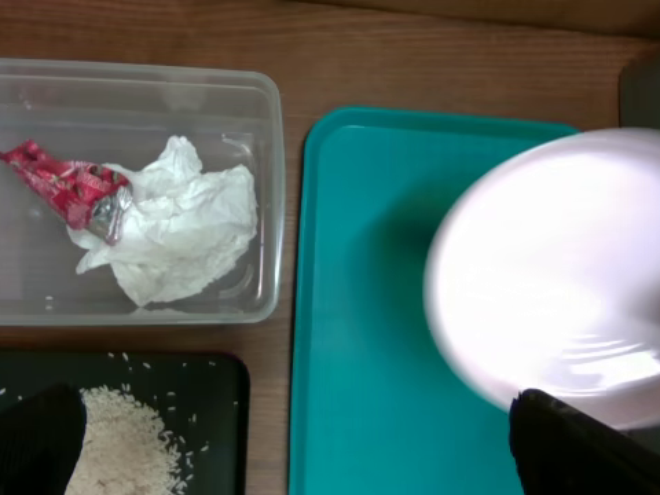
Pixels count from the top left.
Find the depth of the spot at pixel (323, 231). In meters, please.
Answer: 0.428 meters.
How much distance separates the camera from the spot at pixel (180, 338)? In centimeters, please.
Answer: 39.9 centimeters.
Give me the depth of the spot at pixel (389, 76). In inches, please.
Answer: 18.0 inches.
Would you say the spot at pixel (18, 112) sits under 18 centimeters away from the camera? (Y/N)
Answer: N.
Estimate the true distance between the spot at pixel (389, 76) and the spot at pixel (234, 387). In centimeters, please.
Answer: 33.9 centimeters.
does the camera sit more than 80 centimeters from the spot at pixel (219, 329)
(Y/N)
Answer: N.
